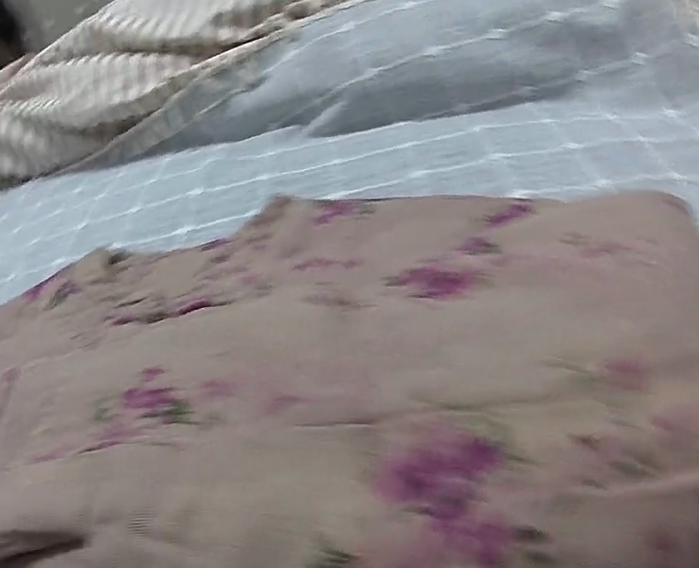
Is pixel x=460, y=241 further away from the camera than pixel x=608, y=417?
yes
Tell me the distance from the viewpoint to pixel x=185, y=388. Tell me briefly.
23.0 centimetres or so.
Checking: how far is pixel x=327, y=307 from my camera right now? Tell me briefly.
Roughly 25.8 centimetres.
